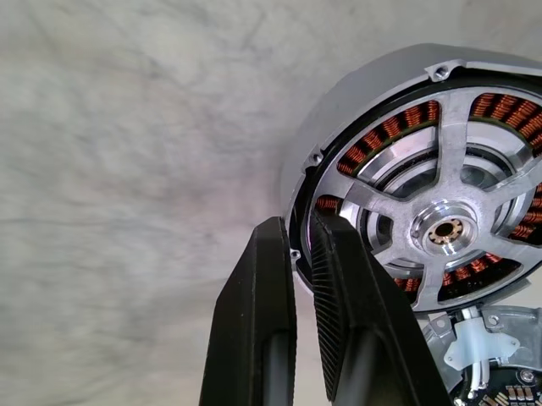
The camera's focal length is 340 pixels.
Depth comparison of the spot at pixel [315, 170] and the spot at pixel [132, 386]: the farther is the spot at pixel [132, 386].
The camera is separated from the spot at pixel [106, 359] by 11.8 centimetres.
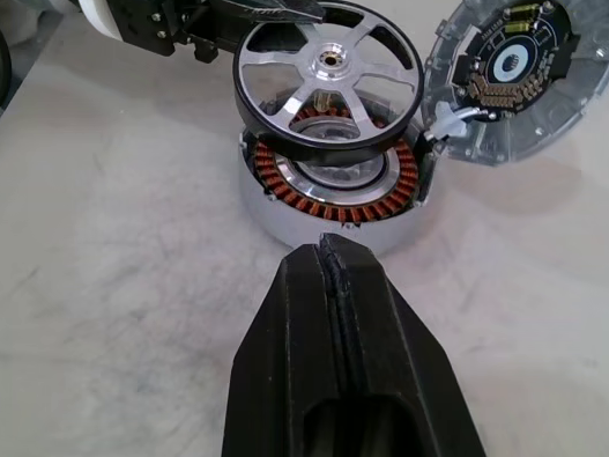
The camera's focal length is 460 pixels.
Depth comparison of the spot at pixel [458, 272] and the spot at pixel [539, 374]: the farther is the spot at pixel [458, 272].
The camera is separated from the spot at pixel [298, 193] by 20.0 centimetres.
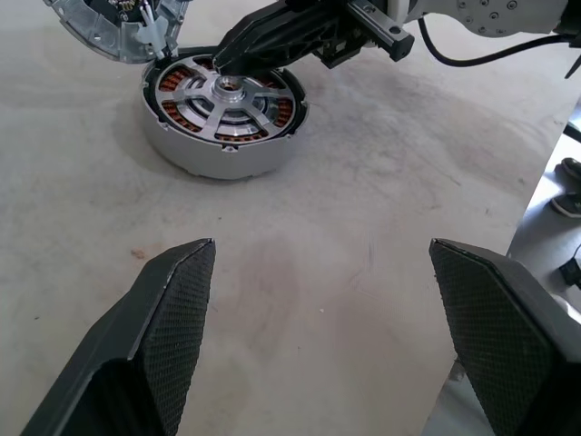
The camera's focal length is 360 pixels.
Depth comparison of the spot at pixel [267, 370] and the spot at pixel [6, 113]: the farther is the spot at pixel [6, 113].
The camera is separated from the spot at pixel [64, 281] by 14.7 centimetres.
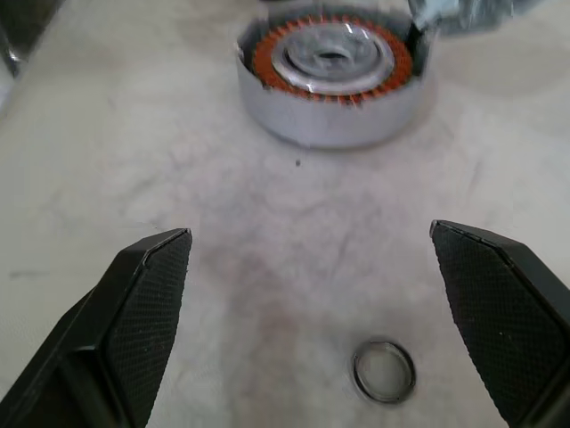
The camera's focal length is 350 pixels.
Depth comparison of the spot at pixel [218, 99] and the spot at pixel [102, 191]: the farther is the spot at pixel [218, 99].
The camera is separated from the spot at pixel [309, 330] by 11.9 centimetres.
